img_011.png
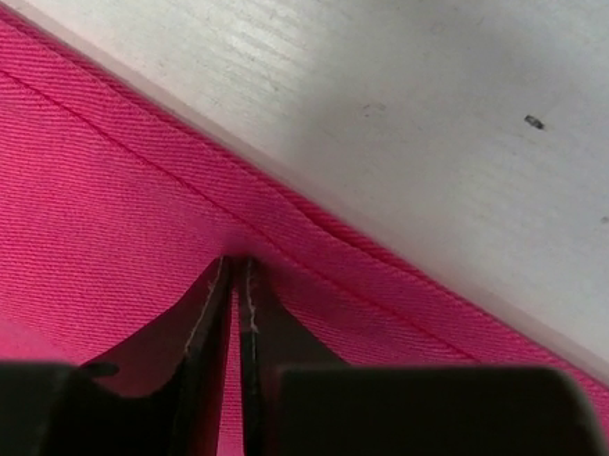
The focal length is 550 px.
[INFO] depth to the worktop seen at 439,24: 4.2 inches
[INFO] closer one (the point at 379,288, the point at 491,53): the point at 491,53
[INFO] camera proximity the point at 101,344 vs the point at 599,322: the point at 599,322
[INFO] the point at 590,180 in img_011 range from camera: 4.6 inches
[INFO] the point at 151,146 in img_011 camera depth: 5.1 inches
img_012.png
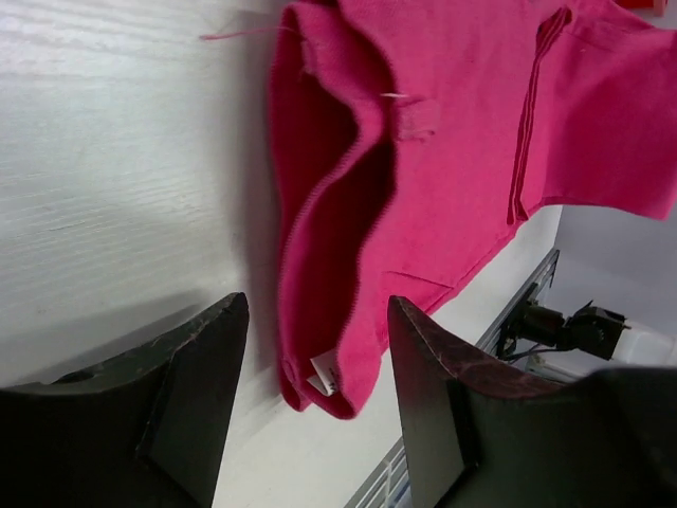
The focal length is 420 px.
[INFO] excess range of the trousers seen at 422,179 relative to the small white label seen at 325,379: 3.1 inches
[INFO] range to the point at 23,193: 4.0 inches
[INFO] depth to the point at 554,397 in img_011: 1.4 inches
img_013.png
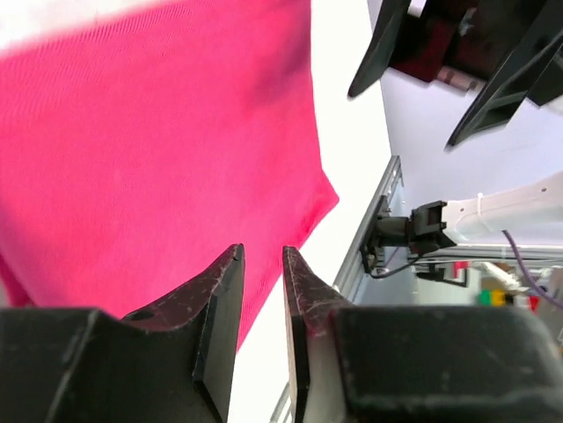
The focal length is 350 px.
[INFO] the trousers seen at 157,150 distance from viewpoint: 9.0 inches
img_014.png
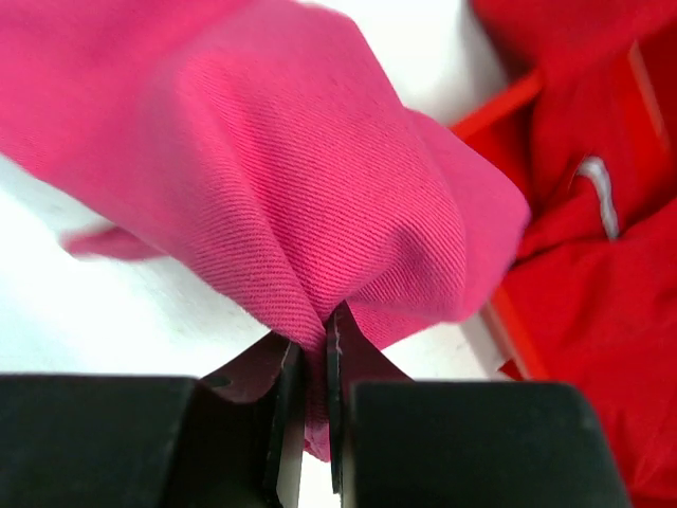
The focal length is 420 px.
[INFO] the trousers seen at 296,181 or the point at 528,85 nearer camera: the trousers seen at 296,181
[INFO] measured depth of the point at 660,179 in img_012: 18.1 inches
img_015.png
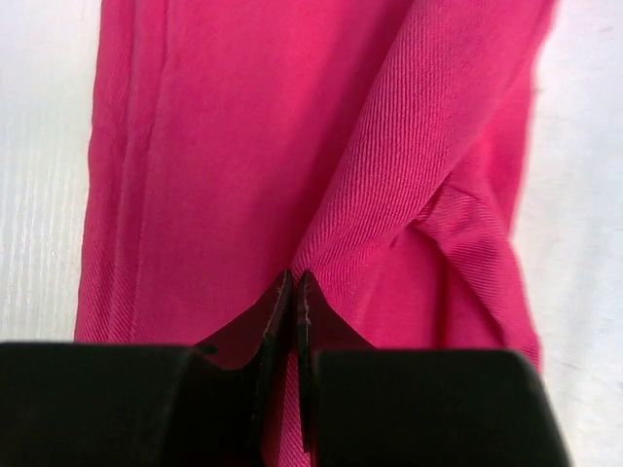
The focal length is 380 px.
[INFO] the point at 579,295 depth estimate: 8.1 inches
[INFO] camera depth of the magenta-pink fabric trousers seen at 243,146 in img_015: 6.7 inches
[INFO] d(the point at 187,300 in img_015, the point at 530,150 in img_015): 7.3 inches
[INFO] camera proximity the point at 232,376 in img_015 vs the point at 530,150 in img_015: the point at 232,376 in img_015
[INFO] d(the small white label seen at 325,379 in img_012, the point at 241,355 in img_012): 1.9 inches
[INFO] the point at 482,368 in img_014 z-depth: 14.8 inches
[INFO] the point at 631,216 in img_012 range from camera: 32.5 inches
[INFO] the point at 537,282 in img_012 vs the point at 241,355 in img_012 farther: the point at 537,282 in img_012
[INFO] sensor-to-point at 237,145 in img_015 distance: 6.7 inches
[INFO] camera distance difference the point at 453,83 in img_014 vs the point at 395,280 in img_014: 7.7 inches
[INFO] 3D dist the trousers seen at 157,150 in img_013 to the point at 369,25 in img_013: 26.2 inches
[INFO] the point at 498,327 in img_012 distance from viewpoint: 24.4 inches
